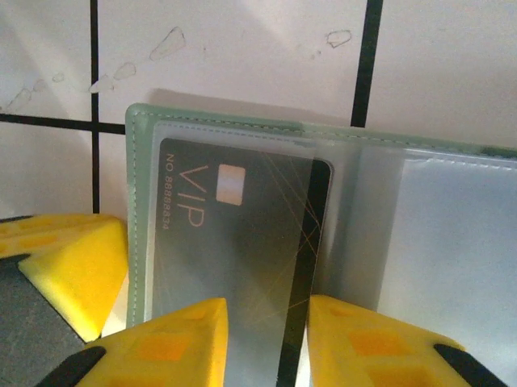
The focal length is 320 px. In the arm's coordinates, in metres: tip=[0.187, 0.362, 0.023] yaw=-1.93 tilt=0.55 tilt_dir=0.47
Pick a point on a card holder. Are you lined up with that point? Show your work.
Card holder: pixel (436, 243)
Spot straight below the gripper: (266, 313)
Offset right in the picture: about 0.043 m
Offset up in the picture: about 0.024 m
Picture right, in the arm's axes = (cos(yaw), sin(yaw)) = (cos(-1.93), sin(-1.93)) = (-0.352, -0.936)
Picture up, in the arm's axes = (-sin(yaw), cos(yaw)) = (0.936, -0.352)
Move = offset right * picture right + offset up * picture up = 0.043 * (-0.352, -0.936) + 0.024 * (0.936, -0.352) = (0.007, -0.049) m
Target = tip + move = (0.187, 0.362) + (0.007, -0.049) = (0.194, 0.313) m
Length of the move = sqrt(0.007^2 + (-0.049)^2) = 0.049 m
Lined up (within 0.02 m)? 0.049 >= 0.02, so no
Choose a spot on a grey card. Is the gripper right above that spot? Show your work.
Grey card: pixel (243, 234)
Spot straight below the gripper: (266, 313)
Offset right in the picture: about -0.006 m
Offset up in the picture: about 0.024 m
Picture right, in the arm's axes = (cos(yaw), sin(yaw)) = (cos(-1.93), sin(-1.93)) = (-0.352, -0.936)
Picture up, in the arm's axes = (-sin(yaw), cos(yaw)) = (0.936, -0.352)
Move = offset right * picture right + offset up * picture up = -0.006 * (-0.352, -0.936) + 0.024 * (0.936, -0.352) = (0.025, -0.003) m
Target = tip + move = (0.187, 0.362) + (0.025, -0.003) = (0.212, 0.359) m
Length of the move = sqrt(0.025^2 + (-0.003)^2) = 0.025 m
Lined up (within 0.02 m)? 0.025 >= 0.02, so no
